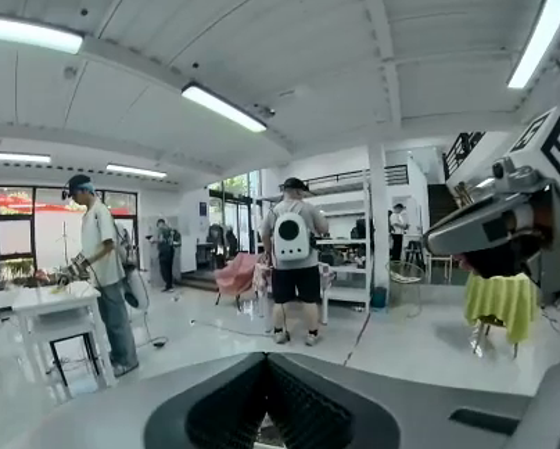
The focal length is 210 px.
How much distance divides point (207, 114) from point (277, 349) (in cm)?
311.2

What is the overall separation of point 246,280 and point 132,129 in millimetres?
2981

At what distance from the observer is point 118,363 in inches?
51.18

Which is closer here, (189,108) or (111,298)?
(111,298)

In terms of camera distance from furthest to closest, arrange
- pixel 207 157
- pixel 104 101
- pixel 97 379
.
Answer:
pixel 207 157 → pixel 104 101 → pixel 97 379

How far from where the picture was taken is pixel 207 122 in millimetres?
2952

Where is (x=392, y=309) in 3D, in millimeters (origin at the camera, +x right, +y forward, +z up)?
(1641, 2663, -1188)

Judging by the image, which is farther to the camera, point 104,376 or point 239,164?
point 239,164

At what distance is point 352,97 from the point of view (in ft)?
8.343

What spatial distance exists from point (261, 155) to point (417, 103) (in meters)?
2.986

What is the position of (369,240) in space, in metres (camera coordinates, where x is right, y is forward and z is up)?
(1.209, 2.719, -0.199)

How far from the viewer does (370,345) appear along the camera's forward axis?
180.6 centimetres

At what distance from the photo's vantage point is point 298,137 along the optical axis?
3714 mm

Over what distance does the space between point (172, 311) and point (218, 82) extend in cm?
331.3

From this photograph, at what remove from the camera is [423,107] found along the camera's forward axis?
8.508ft

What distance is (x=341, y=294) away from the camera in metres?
3.012

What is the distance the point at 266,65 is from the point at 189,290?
175.56 inches

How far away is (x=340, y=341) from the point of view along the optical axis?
1942 millimetres

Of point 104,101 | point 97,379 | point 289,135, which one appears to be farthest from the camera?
point 289,135

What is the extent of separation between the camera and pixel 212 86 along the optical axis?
218.5cm

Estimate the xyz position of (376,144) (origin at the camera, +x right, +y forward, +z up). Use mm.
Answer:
(1573, 3239, 1328)

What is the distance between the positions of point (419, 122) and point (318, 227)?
2.649 meters

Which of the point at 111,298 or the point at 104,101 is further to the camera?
the point at 104,101
